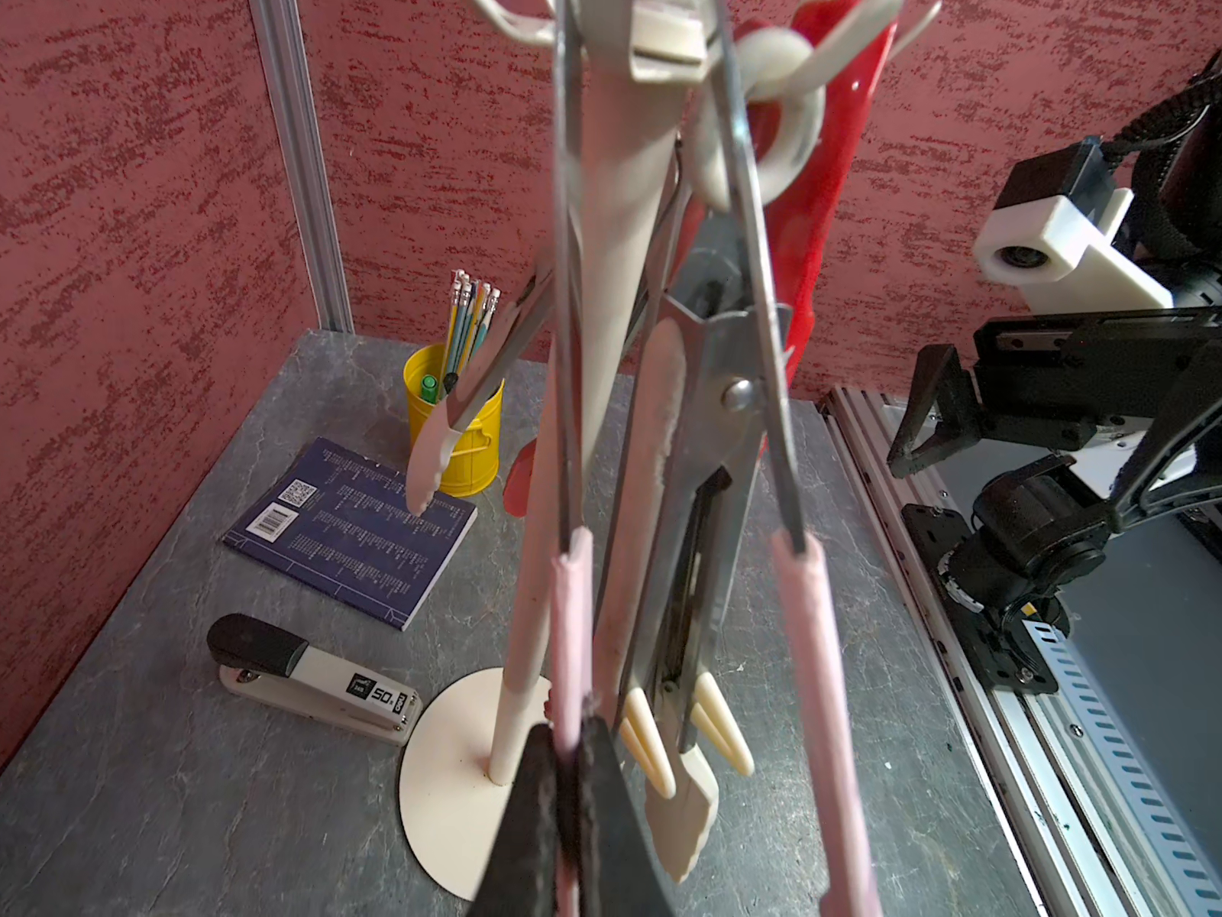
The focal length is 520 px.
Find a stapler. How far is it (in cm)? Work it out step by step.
Position in the image: (315, 682)
Edges: (207, 642), (415, 716)
Span in the image = sqrt((415 - 207)^2 + (716 - 642)^2) = 221 px
Real span ≈ 14.7 cm
Depth = focal length * real span / span in the image = 520 * 14.7 / 221 = 34.6 cm
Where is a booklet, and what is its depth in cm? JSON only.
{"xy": [355, 532], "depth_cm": 47.7}
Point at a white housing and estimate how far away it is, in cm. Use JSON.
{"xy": [1060, 246], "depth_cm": 22.3}
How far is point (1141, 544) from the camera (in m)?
0.623
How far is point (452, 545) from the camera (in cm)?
48.0
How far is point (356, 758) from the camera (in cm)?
36.5
